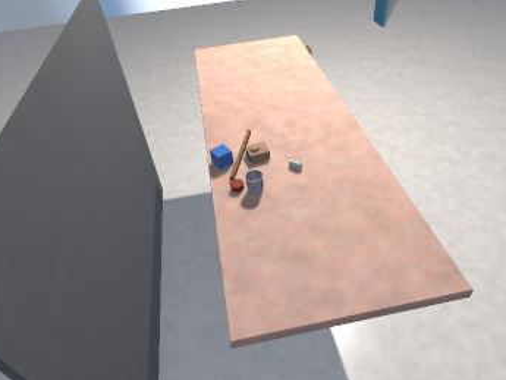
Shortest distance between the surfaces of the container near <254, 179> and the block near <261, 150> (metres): 0.091 meters
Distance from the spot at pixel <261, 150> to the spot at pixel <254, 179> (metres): 0.120 meters
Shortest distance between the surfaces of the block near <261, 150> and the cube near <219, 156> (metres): 0.048 meters
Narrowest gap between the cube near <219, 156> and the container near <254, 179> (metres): 0.113 meters
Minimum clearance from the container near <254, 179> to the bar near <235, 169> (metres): 0.053 meters
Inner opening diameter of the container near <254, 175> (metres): 0.046 meters
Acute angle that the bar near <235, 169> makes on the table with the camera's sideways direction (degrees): 78°
